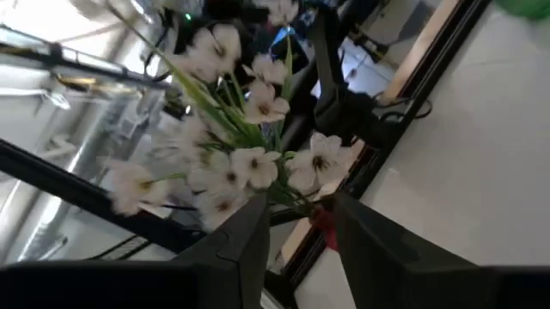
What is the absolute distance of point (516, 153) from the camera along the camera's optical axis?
0.31 metres

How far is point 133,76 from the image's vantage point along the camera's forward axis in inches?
142.05

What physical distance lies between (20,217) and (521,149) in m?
5.21

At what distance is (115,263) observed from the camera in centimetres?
3.5

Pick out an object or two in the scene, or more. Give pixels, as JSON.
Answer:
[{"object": "white flowers", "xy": [250, 163]}]

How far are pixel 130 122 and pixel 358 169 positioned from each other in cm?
470.0

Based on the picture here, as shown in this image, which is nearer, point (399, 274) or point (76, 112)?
point (399, 274)

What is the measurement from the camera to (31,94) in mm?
3248

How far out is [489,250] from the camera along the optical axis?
0.28 m

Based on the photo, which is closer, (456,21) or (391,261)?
(391,261)

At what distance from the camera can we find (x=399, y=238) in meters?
0.07

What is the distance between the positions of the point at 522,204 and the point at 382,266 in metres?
0.30

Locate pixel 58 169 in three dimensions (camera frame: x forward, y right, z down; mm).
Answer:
(454, -359, 22)

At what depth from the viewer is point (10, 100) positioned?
3.06 metres

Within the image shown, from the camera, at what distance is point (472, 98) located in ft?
1.35

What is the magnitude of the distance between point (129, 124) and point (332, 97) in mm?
4723

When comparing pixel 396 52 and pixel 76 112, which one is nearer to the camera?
pixel 396 52

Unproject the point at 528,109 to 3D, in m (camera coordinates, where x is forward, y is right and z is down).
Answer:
(0.321, 0.292, -0.054)
